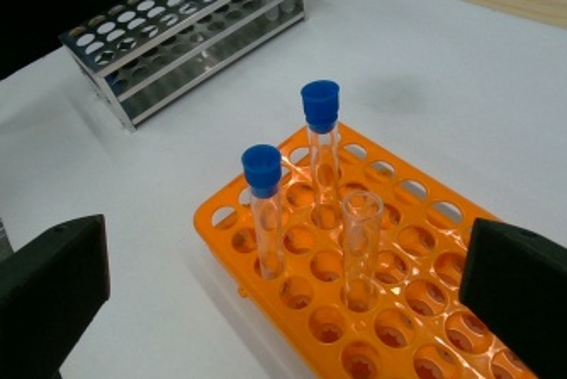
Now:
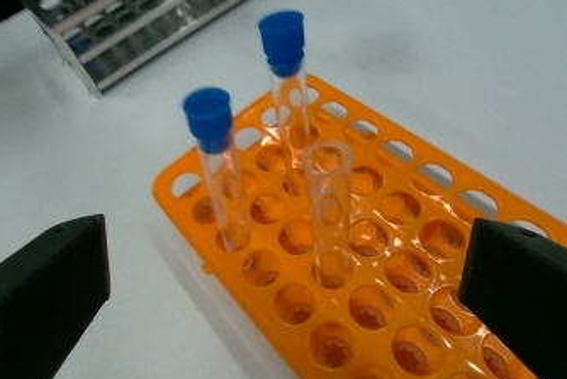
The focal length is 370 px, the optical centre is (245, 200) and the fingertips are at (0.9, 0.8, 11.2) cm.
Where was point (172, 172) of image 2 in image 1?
[211, 205]
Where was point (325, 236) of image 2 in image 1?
[354, 266]
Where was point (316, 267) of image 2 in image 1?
[345, 293]
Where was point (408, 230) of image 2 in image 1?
[424, 260]
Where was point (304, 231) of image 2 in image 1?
[331, 260]
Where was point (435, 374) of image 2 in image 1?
out of view
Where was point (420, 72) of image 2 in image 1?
[429, 112]
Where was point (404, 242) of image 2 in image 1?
[421, 271]
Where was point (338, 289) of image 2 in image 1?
[365, 312]
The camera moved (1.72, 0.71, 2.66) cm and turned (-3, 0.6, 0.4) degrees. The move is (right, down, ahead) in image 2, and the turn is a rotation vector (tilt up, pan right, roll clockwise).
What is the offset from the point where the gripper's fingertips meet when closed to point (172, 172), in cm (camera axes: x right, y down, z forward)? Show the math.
Same point in image 1: (211, 205)
Lens distortion: small
With the camera's turn undone = (211, 205) rotated by (3, -0.6, -0.4) degrees = (207, 186)
Shift in x = 207 - 172 = 35 px
Pixels from centre = 207 - 245 = -38 px
Depth = (focal length · move right - pixels from centre · move ahead) / shift = (370 · 1.72 - (-38) · 2.66) / 35 = (636.4 - (-101.08)) / 35 = 737.48 / 35 = 21.1 cm
Right of the camera = (x - centre x) · depth / focal length = (172 - 245) · 21.1 / 370 = -4.2 cm
Down from the camera = (y - centre y) · depth / focal length = (172 - 200) · 21.1 / 370 = -1.6 cm
From the fingertips = (right, down, depth) - fingertips = (-4.2, -1.6, 21.1) - (0.9, 0.8, 11.2) = (-5.1, -2.4, 9.9) cm
Between the fingers? no
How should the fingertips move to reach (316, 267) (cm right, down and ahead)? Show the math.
Same point in image 1: (345, 293)
Lens distortion: small
With the camera's turn undone = (345, 293) rotated by (3, -0.6, -0.4) degrees = (340, 272)
Shift in x = 340 - 316 = 24 px
Pixels from centre = 340 - 245 = 95 px
Depth = (focal length · move right - pixels from centre · move ahead) / shift = (370 · 1.72 - 95 · 2.66) / 24 = (636.4 - 252.7) / 24 = 383.7 / 24 = 16.0 cm
Right of the camera = (x - centre x) · depth / focal length = (316 - 245) · 16.0 / 370 = 3.1 cm
Down from the camera = (y - centre y) · depth / focal length = (267 - 200) · 16.0 / 370 = 2.9 cm
From the fingertips = (right, down, depth) - fingertips = (3.1, 2.9, 16.0) - (0.9, 0.8, 11.2) = (2.2, 2.1, 4.8) cm
Between the fingers? no
